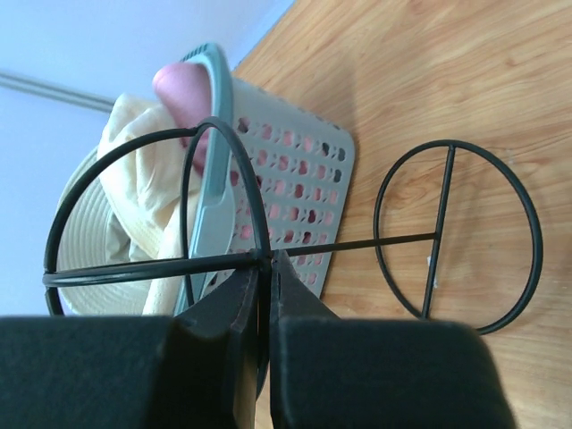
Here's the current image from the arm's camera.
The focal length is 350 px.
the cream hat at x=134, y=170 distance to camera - 26.2 cm
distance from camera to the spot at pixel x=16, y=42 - 68.3 cm
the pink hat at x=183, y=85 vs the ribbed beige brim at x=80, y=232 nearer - the pink hat
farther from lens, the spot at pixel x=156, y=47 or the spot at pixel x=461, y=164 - the spot at pixel x=156, y=47
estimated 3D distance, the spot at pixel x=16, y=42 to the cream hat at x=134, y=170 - 66.7 cm
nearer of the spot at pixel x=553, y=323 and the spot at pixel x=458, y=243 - the spot at pixel x=553, y=323
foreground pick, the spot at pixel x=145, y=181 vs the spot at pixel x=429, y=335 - the spot at pixel x=429, y=335
